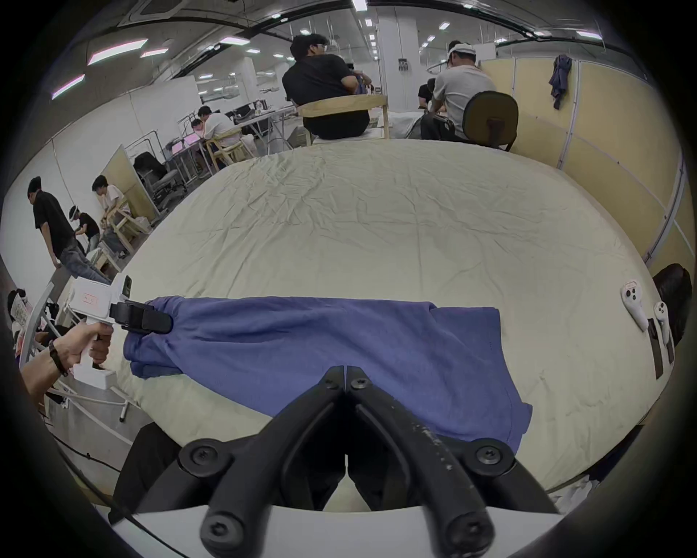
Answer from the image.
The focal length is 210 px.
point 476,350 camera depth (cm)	19.5
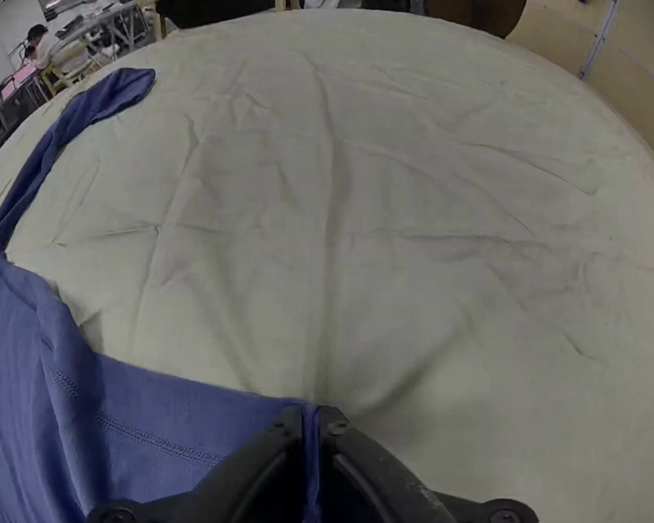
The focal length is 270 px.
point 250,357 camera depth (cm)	10.7
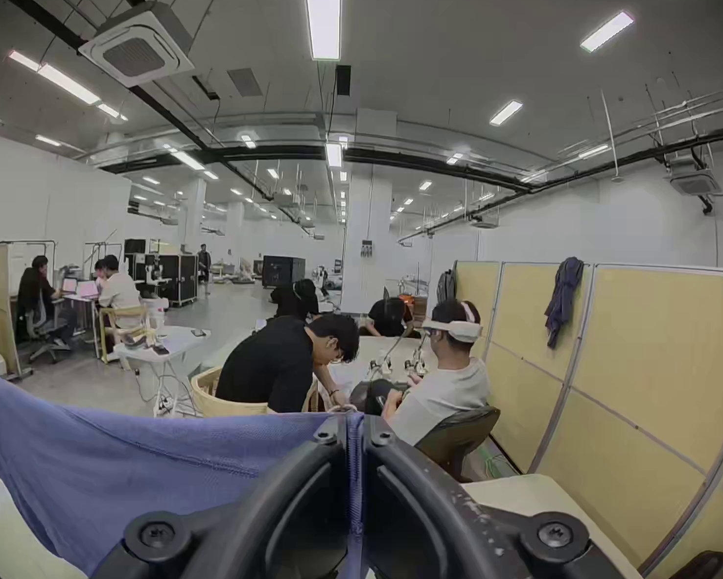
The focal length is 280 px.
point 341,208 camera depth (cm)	753.8
